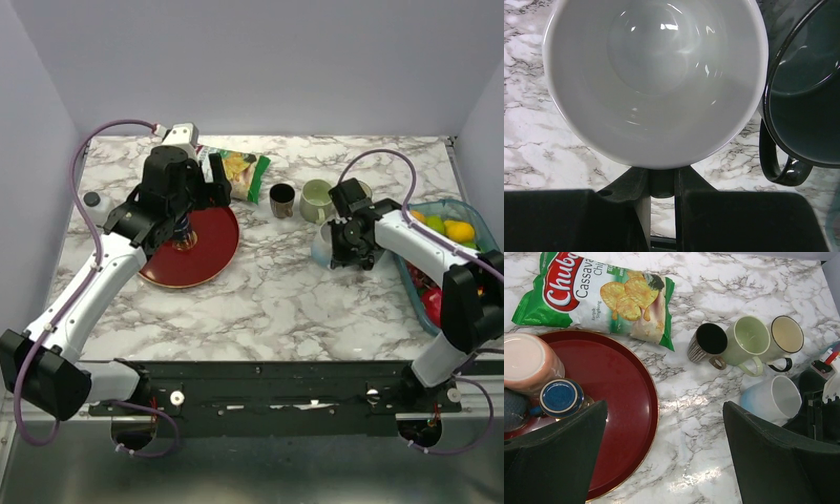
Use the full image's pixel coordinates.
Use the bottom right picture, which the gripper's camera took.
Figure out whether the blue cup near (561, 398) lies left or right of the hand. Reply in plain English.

The side of the gripper that the blue cup near (561, 398) is on is the left.

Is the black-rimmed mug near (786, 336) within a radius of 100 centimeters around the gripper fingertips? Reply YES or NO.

YES

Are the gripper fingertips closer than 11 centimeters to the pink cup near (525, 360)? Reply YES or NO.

NO

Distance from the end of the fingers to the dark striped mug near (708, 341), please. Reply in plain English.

The Euclidean distance from the gripper fingertips to the dark striped mug near (708, 341) is 31.7 centimeters.

